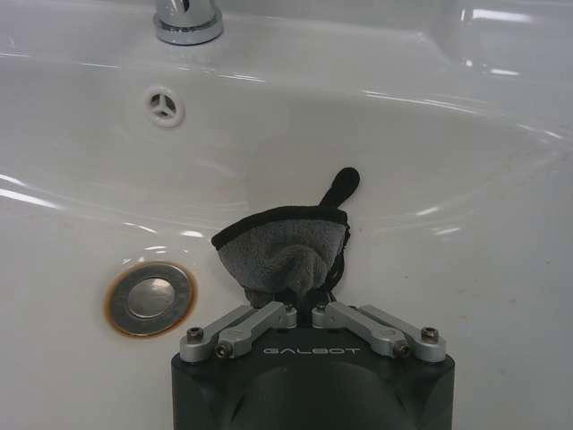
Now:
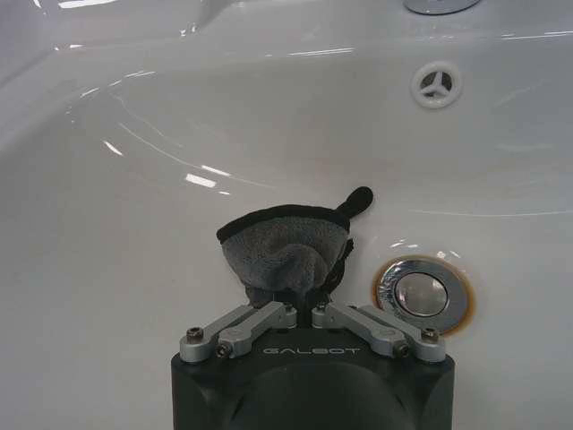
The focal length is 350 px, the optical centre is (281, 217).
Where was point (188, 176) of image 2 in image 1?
out of view
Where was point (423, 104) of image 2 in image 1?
[155, 122]
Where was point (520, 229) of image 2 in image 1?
hidden
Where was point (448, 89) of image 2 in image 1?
[174, 111]
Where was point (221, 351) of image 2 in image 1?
on the gripper
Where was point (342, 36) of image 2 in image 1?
[87, 48]
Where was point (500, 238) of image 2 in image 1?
hidden
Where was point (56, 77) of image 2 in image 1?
out of view
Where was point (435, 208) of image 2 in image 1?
[183, 218]
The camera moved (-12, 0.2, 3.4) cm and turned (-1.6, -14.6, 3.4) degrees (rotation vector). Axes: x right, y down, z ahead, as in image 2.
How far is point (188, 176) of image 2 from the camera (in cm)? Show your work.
Match in image 1: out of view, so can't triangulate
Estimated depth ≈ 29.3 cm
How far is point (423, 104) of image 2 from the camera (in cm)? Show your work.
Match in image 1: (155, 122)
Lens distortion: small
Without the rotation = (155, 122) rotated by (1.6, 14.6, -3.4) degrees = (243, 122)
Parallax in x = 243 - 423 = -180 px
Pixels from centre = 243 - 281 = -38 px
Depth = (focal length · move right - pixels from centre · move ahead) / parallax = (350 · (-12) - (-38) · 3.4) / (-180) = (-4200 - (-129.2)) / (-180) = -4070.8 / (-180) = 22.6 cm
